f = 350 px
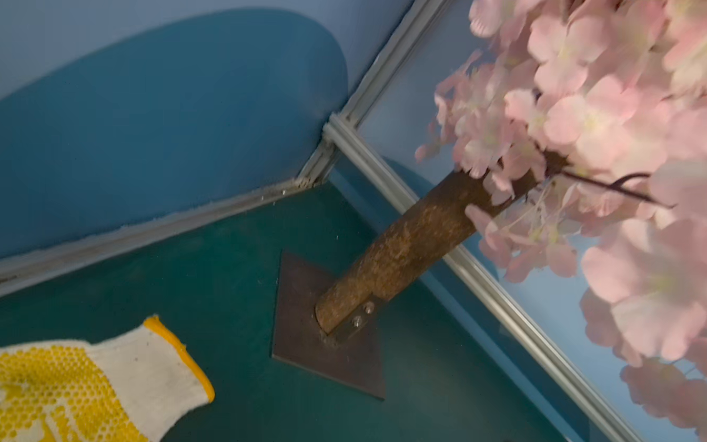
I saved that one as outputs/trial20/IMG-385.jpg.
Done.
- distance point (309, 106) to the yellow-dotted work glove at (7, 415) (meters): 0.399
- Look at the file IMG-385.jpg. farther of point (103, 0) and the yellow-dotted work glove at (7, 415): point (103, 0)
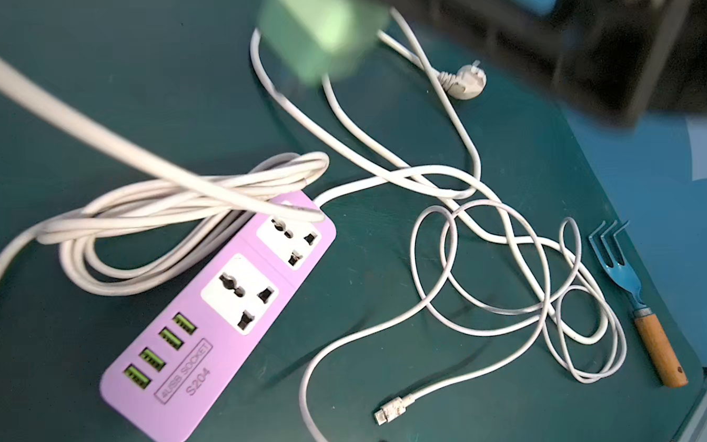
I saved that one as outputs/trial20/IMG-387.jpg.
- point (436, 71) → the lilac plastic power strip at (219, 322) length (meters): 0.356
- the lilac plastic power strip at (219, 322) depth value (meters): 0.177
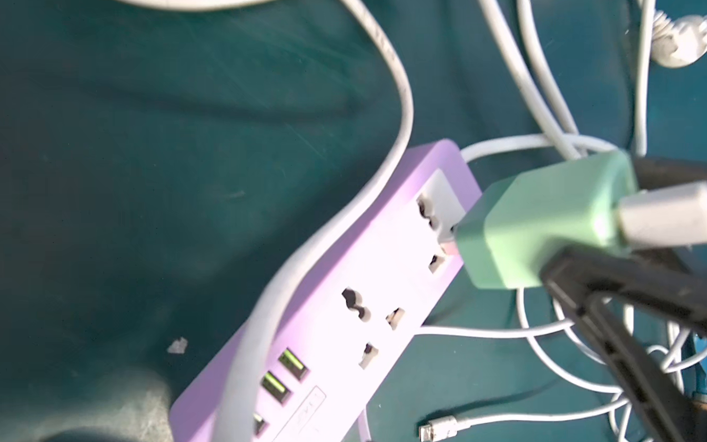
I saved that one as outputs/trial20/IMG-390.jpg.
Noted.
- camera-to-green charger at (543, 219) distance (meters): 0.110
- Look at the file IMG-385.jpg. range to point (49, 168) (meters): 0.227
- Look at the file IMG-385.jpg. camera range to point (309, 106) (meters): 0.465
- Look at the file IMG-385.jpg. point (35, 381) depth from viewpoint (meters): 0.182
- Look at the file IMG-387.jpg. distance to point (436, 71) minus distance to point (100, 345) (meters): 0.249
